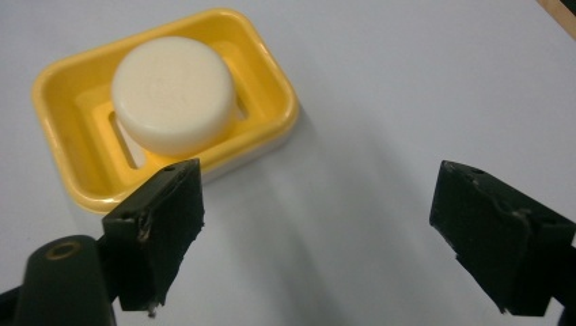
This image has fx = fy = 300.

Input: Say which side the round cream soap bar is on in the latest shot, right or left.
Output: Left.
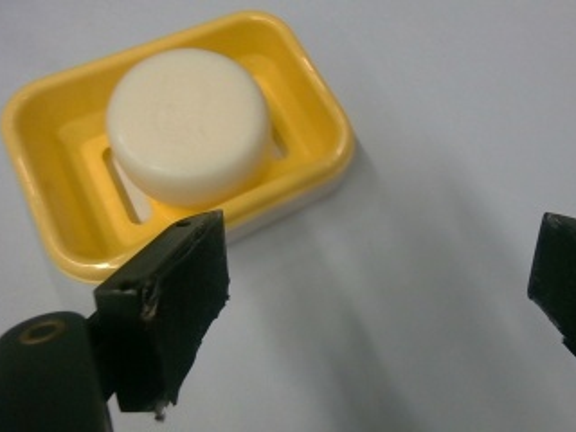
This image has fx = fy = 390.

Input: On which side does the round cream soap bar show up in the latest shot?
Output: Left.
